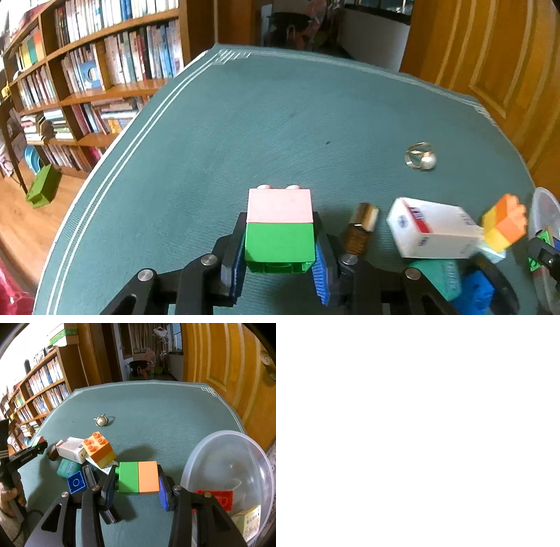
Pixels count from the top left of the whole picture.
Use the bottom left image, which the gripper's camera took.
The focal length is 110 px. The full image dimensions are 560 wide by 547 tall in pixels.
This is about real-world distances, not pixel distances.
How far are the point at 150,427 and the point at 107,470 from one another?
0.13 metres

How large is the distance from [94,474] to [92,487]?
0.278 feet

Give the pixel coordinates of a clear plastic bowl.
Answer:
[224,436]

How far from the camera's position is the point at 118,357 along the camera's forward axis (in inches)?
61.91

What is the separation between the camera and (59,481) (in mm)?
164

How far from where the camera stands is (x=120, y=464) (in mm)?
104

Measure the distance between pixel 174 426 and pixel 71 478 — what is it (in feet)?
0.76

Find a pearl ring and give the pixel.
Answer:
(101, 421)

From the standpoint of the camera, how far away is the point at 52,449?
7.77 inches

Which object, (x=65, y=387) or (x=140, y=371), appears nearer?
(x=65, y=387)

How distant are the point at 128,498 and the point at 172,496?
0.303 ft

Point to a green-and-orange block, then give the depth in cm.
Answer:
[139,478], 9.5 cm

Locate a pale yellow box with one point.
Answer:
[248,521]

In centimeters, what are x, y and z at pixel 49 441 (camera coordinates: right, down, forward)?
(-27.2, 0.4, 24.9)

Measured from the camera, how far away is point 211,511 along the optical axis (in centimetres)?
4.5

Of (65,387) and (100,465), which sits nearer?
(100,465)

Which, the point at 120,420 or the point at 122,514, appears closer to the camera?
the point at 122,514

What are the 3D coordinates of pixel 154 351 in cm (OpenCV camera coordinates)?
(72.1, -339.3, 294.9)

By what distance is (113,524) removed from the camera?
11.4 centimetres

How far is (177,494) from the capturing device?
0.225ft

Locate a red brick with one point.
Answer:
(222, 498)

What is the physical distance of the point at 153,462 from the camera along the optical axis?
4.10 inches
